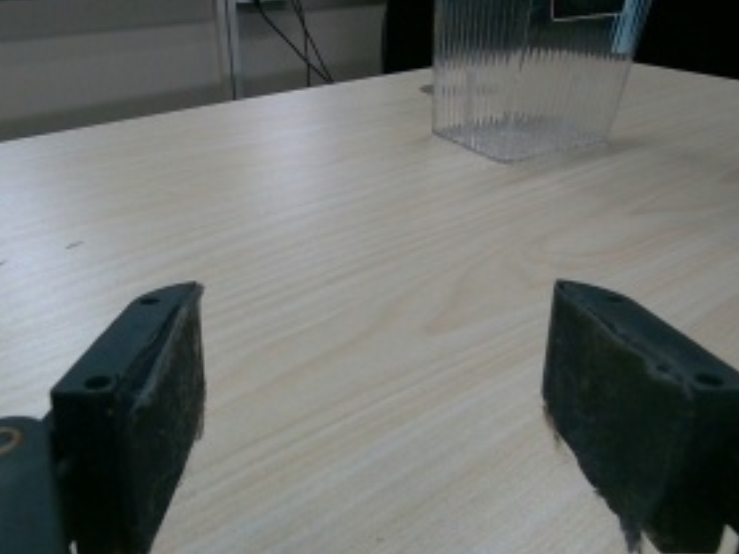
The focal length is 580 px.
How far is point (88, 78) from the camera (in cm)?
141.5
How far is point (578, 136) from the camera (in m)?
0.377
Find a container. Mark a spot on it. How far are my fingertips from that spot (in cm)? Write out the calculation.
Where the fingertips would meet: pixel (380, 316), depth ≈ 11.4 cm
Container: pixel (531, 62), depth ≈ 32.8 cm
Ahead = object depth - fingertip depth = 32.8 - 11.4 = 21.4 cm
Right of the fingertips ≈ 10.5 cm
Down from the fingertips ≈ -13.1 cm
Total distance = √(ahead² + right² + down²) = √(21.4² + 10.5² + (-13.1)²) = 27.2 cm
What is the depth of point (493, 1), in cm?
32.4
